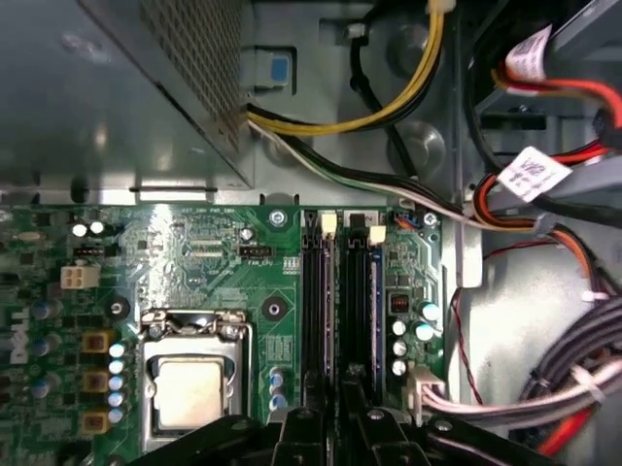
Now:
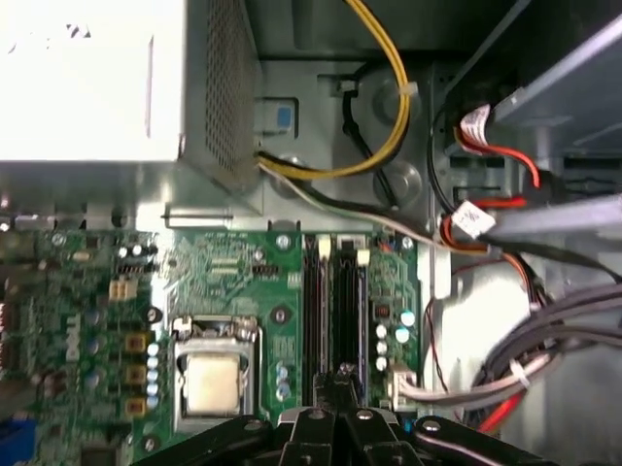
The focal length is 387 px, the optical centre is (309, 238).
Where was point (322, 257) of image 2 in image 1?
[326, 236]
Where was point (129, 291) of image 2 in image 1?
[87, 279]
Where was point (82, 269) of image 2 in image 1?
[31, 252]
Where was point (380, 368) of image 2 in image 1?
[397, 373]
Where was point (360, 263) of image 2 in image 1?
[373, 242]
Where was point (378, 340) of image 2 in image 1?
[395, 338]
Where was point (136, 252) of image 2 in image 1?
[97, 231]
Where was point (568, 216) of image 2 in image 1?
out of view
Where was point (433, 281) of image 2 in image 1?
[461, 267]
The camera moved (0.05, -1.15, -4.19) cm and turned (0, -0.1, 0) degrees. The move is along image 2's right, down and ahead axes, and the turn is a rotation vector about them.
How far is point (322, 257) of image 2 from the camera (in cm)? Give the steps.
Same point in image 1: (326, 236)
Lens distortion: small
Corrected for the turn = (326, 236) rotated by (0, 0.1, 0) degrees = (327, 236)
Disparity in y = 236 - 257 = -21 px
Pixels from centre = 236 - 238 = -2 px
Depth = (focal length · move down - pixels from centre · move ahead) / disparity = (387 · (-1.15) - (-2) · (-4.19)) / (-21) = (-445.05 - 8.38) / (-21) = -453.43 / (-21) = 21.6 cm
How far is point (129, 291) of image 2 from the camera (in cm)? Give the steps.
Same point in image 1: (87, 279)
Lens distortion: small
Corrected for the turn = (87, 279) rotated by (0, 0.1, 0) degrees = (88, 279)
Disparity in x = 88 - 129 = -41 px
Pixels from centre = 88 - 309 = -221 px
Depth = (focal length · move right - pixels from centre · move ahead) / disparity = (387 · 0.05 - (-221) · (-4.19)) / (-41) = (19.35 - 925.99) / (-41) = -906.64 / (-41) = 22.1 cm
